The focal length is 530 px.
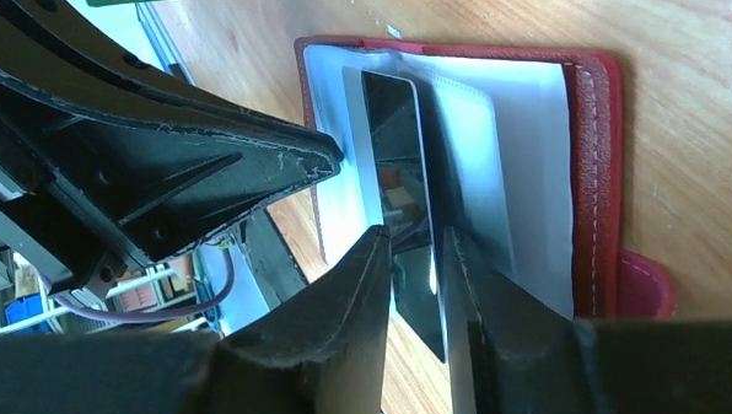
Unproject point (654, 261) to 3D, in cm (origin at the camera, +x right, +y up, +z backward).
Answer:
(5.7, -1.1, -9.9)

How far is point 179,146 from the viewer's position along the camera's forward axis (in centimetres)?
18.9

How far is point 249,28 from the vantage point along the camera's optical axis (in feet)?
0.95

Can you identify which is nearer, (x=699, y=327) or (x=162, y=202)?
(x=699, y=327)

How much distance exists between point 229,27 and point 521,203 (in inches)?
10.52

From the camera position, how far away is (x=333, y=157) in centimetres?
19.6

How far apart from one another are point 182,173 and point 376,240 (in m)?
0.10

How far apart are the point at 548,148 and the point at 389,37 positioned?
75 millimetres

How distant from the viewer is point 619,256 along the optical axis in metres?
0.10

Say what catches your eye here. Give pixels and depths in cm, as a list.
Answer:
- dark-red card holder (595, 189): 10.1 cm
- black credit card (401, 152): 15.5 cm

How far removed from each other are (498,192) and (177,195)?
0.13 meters

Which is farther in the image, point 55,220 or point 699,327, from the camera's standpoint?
point 55,220

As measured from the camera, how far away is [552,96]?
10.1 centimetres

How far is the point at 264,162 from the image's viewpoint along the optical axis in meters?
0.20

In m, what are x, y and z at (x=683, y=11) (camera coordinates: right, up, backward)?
(0.051, 0.031, -0.078)

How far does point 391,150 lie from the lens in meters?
0.16

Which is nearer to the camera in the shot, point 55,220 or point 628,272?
point 628,272

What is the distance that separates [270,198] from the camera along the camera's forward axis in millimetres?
204
